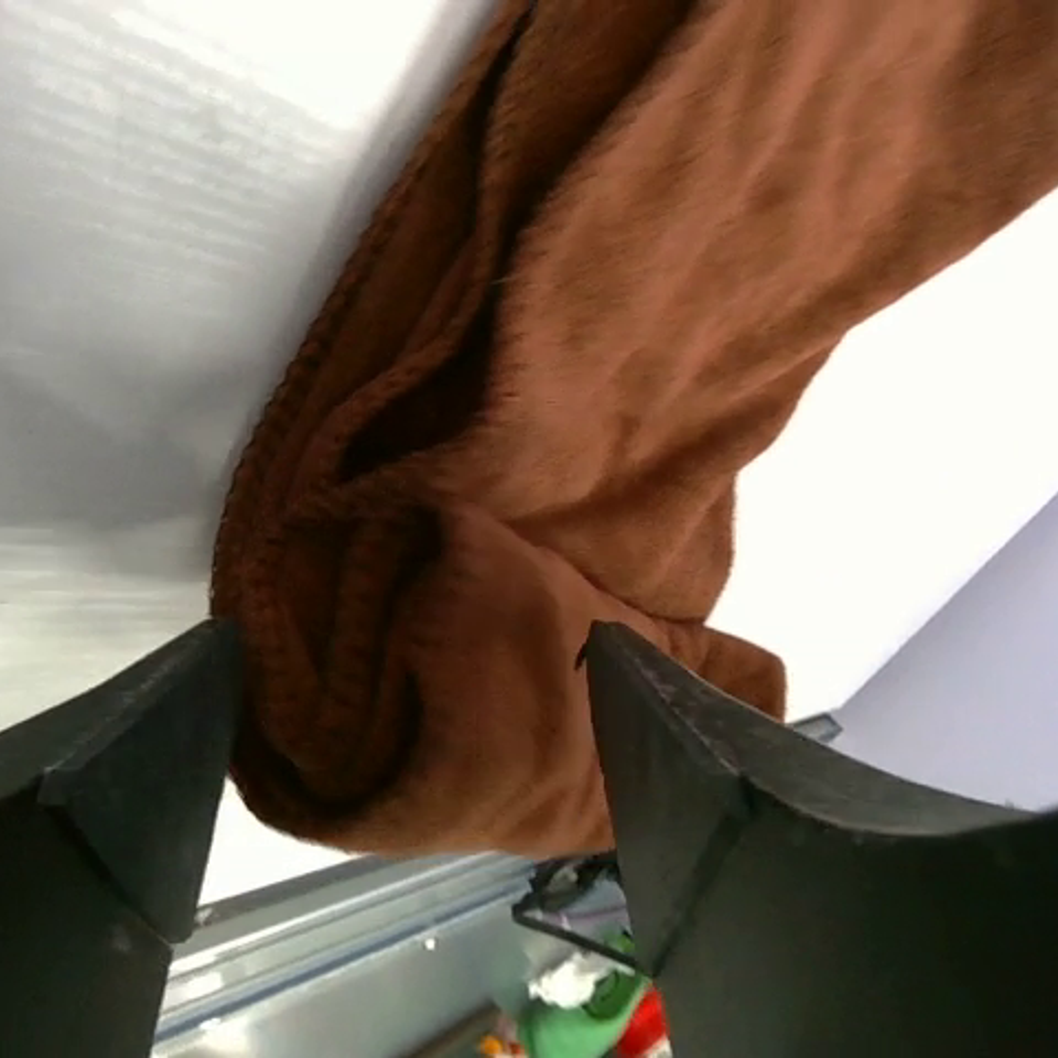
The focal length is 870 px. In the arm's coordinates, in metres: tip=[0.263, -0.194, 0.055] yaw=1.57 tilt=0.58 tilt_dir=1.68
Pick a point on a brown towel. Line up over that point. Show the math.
Brown towel: at (554, 419)
Spot straight below the gripper: (363, 571)
Error right in the image ~ 0.046 m
Error up in the image ~ 0.013 m
Image right, in the arm's axes = (cos(yaw), sin(yaw)) = (cos(1.57), sin(1.57)) = (0.001, 1.000)
Image up, in the arm's axes = (-sin(yaw), cos(yaw)) = (-1.000, 0.001)
Move = error right * image right + error up * image up = 0.046 * (0.001, 1.000) + 0.013 * (-1.000, 0.001) = (-0.013, 0.046) m
Target = tip + move = (0.263, -0.194) + (-0.013, 0.046) = (0.250, -0.148) m
Distance to move = sqrt((-0.013)**2 + 0.046**2) = 0.048 m
Already lined up (within 0.02 m)? 0.048 >= 0.02, so no
